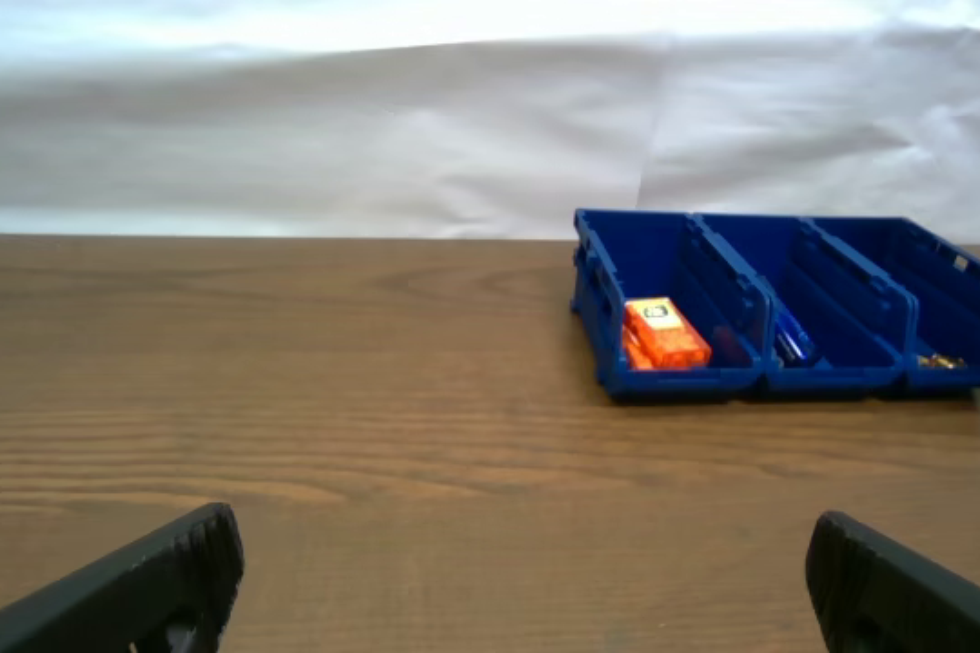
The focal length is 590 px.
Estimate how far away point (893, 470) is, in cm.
35.7
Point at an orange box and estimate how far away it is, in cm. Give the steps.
Position in the image: (676, 347)
Endpoints: (634, 300), (690, 366)
Apparent span = √((690 - 634)² + (366 - 300)²) = 87 px
Real span ≈ 6.1 cm
Distance = focal length · real span / apparent span = 590 · 6.1 / 87 = 41.4 cm
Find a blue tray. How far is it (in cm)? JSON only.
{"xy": [893, 302], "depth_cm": 39.0}
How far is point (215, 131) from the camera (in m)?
0.548
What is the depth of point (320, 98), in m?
0.537
